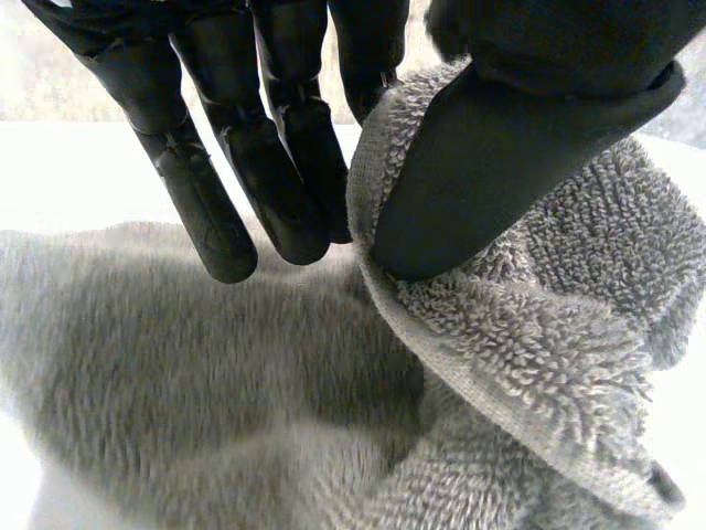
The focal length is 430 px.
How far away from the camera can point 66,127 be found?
587 millimetres

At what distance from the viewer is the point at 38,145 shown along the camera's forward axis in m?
0.511

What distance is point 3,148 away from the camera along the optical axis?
49.3 cm

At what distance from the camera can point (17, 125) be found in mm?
583

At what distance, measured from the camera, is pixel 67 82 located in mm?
594

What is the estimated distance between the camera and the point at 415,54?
0.702 metres

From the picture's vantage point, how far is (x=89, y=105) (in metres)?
0.614

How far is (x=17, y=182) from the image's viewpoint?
0.409 metres
